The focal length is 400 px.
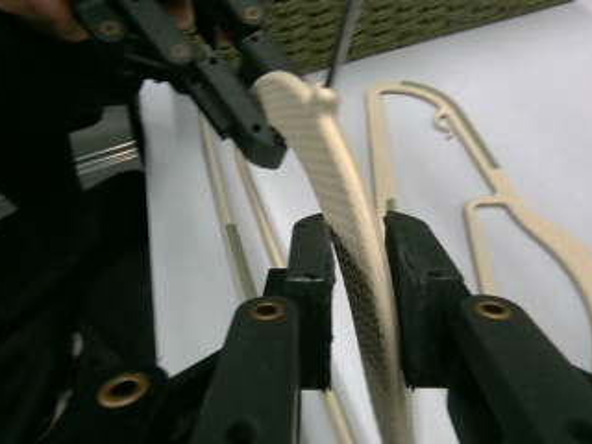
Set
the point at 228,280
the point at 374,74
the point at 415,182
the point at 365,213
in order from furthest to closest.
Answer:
the point at 374,74
the point at 415,182
the point at 228,280
the point at 365,213

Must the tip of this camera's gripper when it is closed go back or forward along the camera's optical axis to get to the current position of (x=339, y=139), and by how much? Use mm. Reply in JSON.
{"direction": "back", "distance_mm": 19}

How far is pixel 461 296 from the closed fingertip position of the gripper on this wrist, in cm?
4.1

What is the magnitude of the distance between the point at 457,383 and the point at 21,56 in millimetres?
266

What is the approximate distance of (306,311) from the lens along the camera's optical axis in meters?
0.078

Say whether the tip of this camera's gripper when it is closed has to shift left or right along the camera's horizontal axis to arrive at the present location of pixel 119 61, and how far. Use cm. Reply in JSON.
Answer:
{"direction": "left", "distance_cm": 7.6}

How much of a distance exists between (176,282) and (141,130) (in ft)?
0.552

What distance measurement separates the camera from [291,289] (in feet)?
0.257

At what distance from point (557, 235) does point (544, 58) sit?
0.636 ft

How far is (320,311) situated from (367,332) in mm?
23

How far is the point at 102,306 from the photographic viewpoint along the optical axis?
35.6cm

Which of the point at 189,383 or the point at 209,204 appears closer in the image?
the point at 189,383

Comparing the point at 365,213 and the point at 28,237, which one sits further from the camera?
the point at 28,237

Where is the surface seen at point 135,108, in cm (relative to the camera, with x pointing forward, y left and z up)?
(38.0, 14.6, 10.5)

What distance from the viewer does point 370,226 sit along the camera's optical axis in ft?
0.291

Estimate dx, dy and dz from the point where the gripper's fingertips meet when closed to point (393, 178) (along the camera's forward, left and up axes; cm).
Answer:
(16.3, -5.1, 3.7)

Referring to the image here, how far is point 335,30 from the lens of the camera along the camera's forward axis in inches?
13.54

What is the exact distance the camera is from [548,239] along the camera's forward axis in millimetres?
225

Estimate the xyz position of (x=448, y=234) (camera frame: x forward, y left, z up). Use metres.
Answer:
(0.240, -0.093, -0.007)

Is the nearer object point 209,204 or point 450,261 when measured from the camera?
point 450,261

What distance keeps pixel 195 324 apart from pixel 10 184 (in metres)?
0.300

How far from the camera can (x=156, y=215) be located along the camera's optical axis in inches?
11.42

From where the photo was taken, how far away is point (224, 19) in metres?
0.163

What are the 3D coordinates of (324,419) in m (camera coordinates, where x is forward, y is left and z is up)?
(0.189, -0.014, -0.093)

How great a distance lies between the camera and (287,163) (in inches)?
11.82

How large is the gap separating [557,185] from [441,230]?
85mm

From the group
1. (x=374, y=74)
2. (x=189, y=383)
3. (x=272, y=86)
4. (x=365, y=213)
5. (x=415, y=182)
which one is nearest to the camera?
(x=189, y=383)
